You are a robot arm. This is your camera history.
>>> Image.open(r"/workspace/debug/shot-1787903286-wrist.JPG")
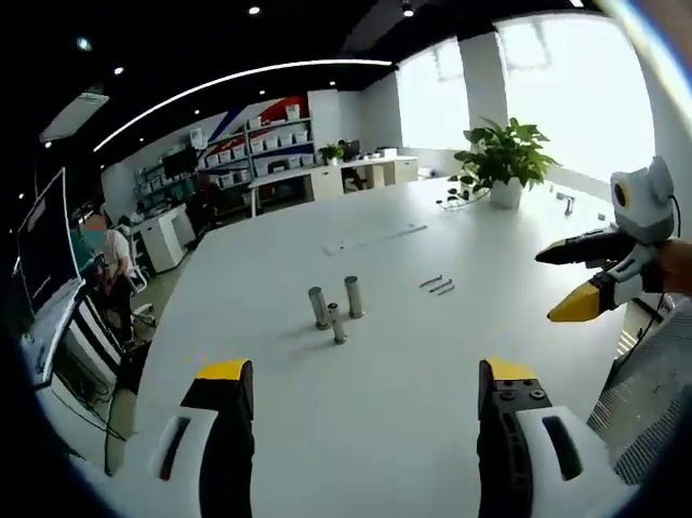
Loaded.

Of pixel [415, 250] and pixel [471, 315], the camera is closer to pixel [471, 315].
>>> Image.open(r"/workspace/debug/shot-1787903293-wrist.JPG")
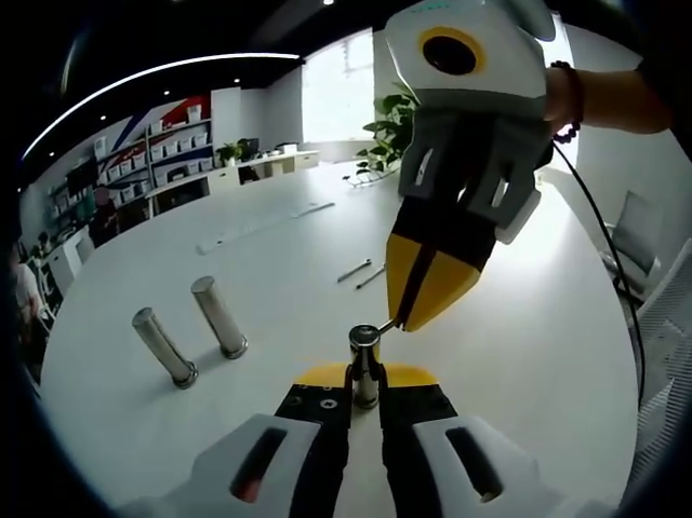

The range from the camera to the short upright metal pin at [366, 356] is 4in.
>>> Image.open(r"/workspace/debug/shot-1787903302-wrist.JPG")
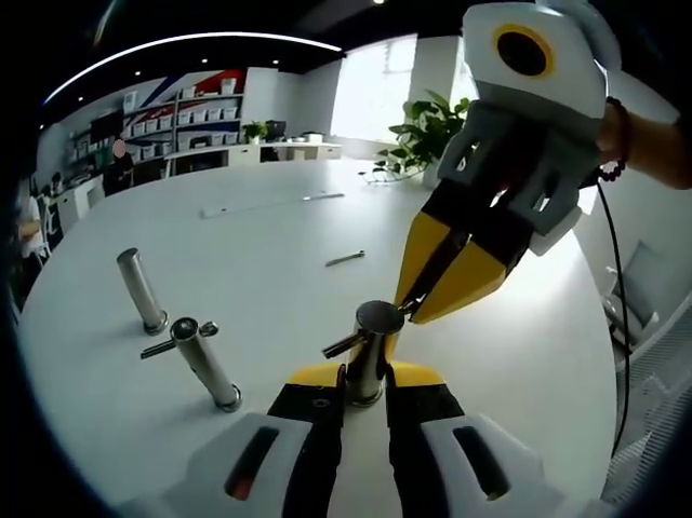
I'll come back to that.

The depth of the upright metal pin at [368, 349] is 4in.
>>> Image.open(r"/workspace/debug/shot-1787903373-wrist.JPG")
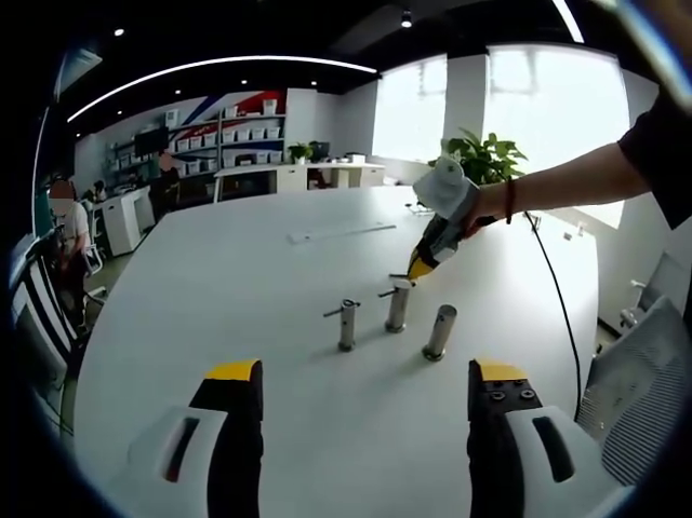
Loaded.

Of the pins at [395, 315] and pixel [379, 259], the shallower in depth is the pins at [395, 315].
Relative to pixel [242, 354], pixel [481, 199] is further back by 2in.
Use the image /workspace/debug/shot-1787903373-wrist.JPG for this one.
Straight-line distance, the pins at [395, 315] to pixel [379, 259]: 8in.
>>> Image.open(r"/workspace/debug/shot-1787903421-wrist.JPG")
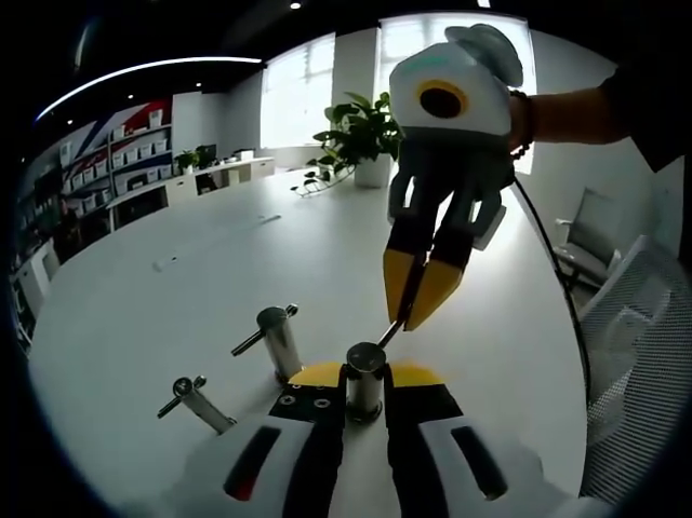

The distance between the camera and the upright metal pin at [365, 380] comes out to 4in.
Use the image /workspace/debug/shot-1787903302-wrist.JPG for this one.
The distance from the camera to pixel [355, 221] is 14in.
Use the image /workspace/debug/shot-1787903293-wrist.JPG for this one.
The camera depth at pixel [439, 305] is 4in.
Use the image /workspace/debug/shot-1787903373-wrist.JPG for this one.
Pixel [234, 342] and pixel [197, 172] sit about 212in from each other.
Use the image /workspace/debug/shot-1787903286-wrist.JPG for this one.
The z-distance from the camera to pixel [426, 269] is 20in.
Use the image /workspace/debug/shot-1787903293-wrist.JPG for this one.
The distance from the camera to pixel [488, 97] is 3in.
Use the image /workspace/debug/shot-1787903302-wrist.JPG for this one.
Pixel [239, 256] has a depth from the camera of 9in.
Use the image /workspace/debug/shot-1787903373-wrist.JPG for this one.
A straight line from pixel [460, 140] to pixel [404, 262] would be 25in long.
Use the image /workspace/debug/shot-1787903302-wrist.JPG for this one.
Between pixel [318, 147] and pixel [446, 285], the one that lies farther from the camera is pixel [318, 147].
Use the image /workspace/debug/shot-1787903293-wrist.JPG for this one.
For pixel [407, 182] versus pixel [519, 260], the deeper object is pixel [519, 260].
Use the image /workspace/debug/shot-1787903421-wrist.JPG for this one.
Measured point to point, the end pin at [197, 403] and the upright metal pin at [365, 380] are 4in apart.
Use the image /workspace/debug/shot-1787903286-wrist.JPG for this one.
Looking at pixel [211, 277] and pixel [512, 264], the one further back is pixel [211, 277].
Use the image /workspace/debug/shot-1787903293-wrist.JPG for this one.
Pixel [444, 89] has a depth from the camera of 3in.
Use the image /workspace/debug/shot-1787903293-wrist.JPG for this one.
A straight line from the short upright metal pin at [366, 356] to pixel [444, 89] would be 5in long.
